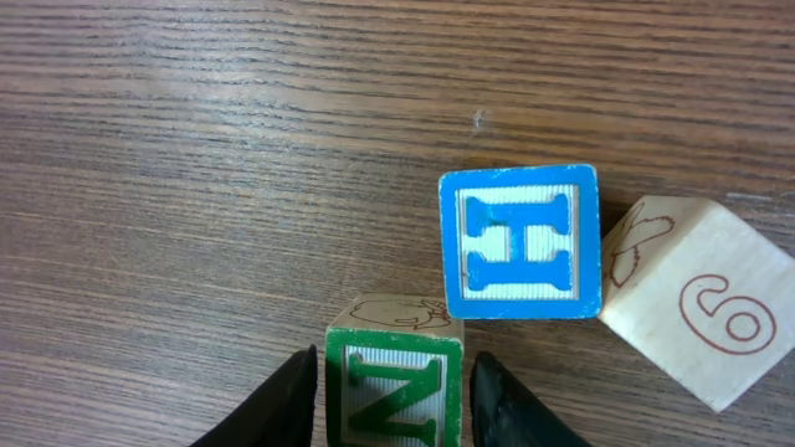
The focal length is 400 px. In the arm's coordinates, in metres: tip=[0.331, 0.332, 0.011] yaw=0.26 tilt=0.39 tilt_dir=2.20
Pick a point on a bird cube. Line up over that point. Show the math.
Bird cube: at (395, 335)
Going straight down, the gripper lands at: (392, 370)
Gap right in the picture ≈ 0.002 m
Gap up in the picture ≈ 0.013 m
Picture right, in the arm's axes = (cos(yaw), sin(yaw)) = (cos(0.26), sin(0.26)) = (0.966, 0.257)
Picture up, in the arm's axes = (-sin(yaw), cos(yaw)) = (-0.257, 0.966)
Move = gap right * picture right + gap up * picture up = 0.002 * (0.966, 0.257) + 0.013 * (-0.257, 0.966) = (-0.001, 0.013) m
New position = tip + move = (0.331, 0.332) + (-0.001, 0.013) = (0.330, 0.345) m
Length of the move = sqrt((-0.001)^2 + 0.013^2) = 0.013 m
Lined up to begin with (within 0.02 m)? 0.013 < 0.02, so yes
